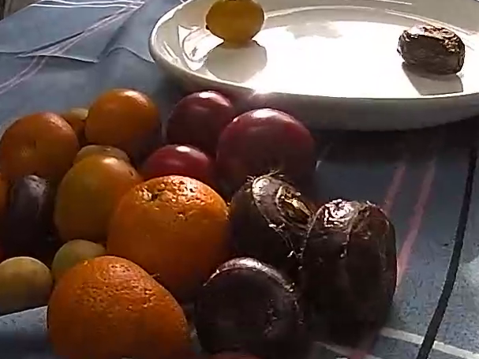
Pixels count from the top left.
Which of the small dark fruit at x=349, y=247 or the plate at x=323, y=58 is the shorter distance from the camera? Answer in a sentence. For the small dark fruit at x=349, y=247 versus the plate at x=323, y=58, closer to the camera is the small dark fruit.
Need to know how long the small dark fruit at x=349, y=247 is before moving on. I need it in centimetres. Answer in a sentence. The overall length of the small dark fruit at x=349, y=247 works out to 4.6 cm.
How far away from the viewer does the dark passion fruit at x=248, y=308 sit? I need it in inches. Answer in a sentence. From the lens, the dark passion fruit at x=248, y=308 is about 5.5 in away.
